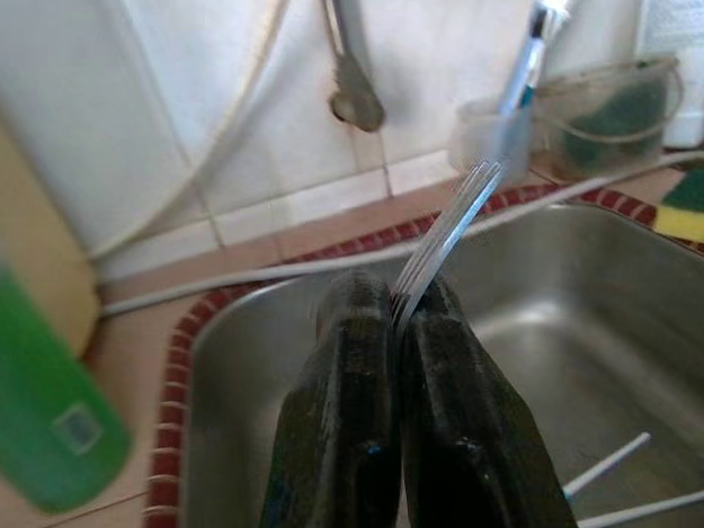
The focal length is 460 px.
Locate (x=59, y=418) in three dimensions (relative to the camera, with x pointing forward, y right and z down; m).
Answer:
(0.230, -0.151, 0.079)

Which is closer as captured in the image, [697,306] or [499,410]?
[499,410]

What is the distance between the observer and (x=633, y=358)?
1.387 ft

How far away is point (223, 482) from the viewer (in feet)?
1.05

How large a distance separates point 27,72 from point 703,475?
24.60 inches

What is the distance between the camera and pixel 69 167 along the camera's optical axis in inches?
15.98

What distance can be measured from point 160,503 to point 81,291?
0.678 ft

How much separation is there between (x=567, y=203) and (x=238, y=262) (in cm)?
32.7

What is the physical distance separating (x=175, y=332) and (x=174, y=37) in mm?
251

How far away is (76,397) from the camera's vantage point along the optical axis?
23.9 centimetres

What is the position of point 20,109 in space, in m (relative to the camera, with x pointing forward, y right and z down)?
(0.377, -0.279, -0.130)

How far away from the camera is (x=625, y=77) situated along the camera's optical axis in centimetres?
41.4

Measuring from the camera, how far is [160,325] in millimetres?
385

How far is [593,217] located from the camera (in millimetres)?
425

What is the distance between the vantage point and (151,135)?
0.41 metres

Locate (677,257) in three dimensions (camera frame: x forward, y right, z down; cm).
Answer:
(35.3, 25.6, -0.5)

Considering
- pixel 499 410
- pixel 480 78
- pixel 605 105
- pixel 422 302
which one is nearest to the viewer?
pixel 499 410

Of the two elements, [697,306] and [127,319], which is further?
[127,319]

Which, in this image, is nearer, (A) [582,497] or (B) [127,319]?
(A) [582,497]

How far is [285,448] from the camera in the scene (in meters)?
0.06

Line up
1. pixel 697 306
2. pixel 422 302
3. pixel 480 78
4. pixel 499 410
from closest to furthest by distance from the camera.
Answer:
1. pixel 499 410
2. pixel 422 302
3. pixel 697 306
4. pixel 480 78

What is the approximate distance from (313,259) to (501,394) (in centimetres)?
37.1

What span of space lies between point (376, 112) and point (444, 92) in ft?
0.40
